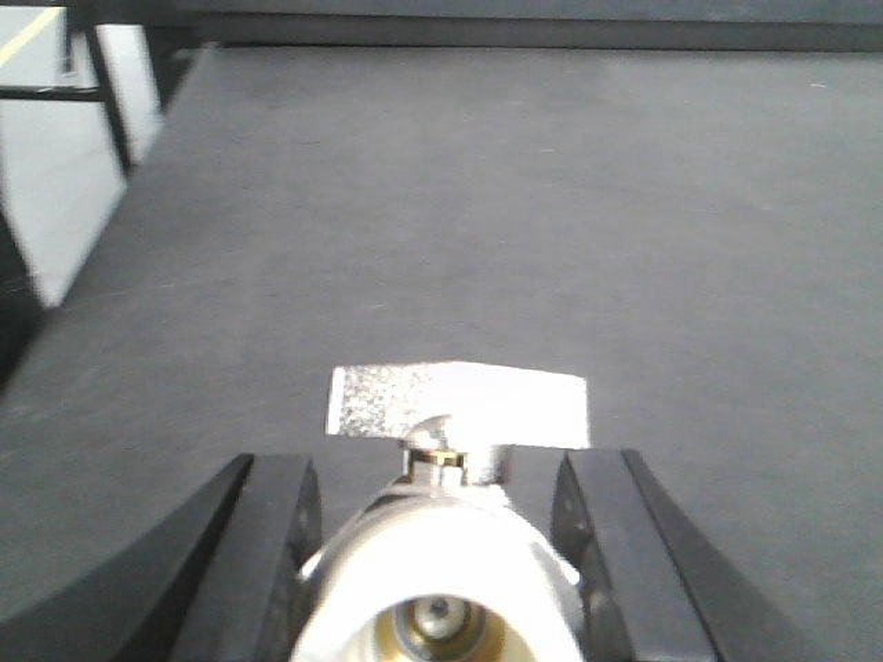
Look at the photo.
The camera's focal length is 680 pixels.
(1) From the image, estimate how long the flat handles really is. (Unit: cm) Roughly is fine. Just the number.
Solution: 5
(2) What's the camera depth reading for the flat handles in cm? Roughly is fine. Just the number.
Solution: 12
